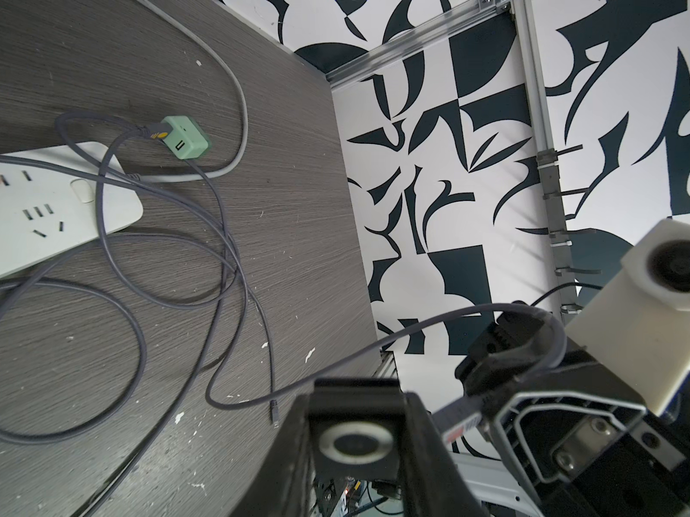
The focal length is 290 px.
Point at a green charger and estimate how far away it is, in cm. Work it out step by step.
Location: (186, 138)
Edge pixels: (169, 148), (197, 124)
Apparent size = √((197 - 169)² + (148 - 124)²) = 37 px
Actual size ≈ 4.4 cm
Distance = focal length · actual size / apparent size = 290 · 4.4 / 37 = 34.5 cm
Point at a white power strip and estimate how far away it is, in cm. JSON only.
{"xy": [34, 219], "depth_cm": 21.6}
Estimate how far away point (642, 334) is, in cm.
13.6
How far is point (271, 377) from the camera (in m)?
0.438
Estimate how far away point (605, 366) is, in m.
0.143
